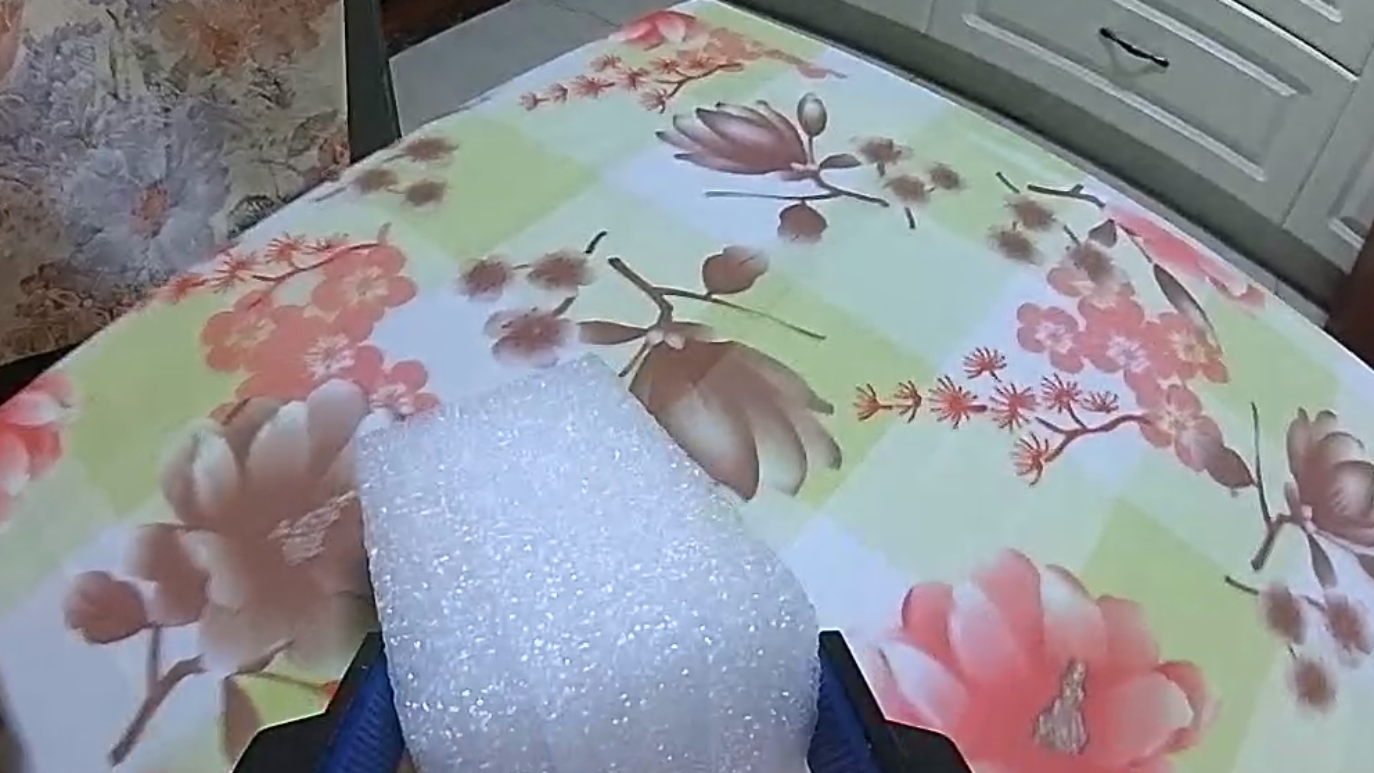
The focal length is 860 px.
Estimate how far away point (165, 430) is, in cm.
19.2
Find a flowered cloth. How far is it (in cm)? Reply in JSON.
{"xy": [1118, 532], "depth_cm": 17.4}
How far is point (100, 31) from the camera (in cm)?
35.8
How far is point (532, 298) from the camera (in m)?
0.217
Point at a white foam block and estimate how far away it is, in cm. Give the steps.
Position in the image: (601, 651)
Edge pixels: (402, 722), (795, 583)
Apparent span = √((795 - 402)² + (722 - 583)²) = 417 px
True span ≈ 5.2 cm
Depth = focal length · true span / apparent span = 860 · 5.2 / 417 = 10.7 cm
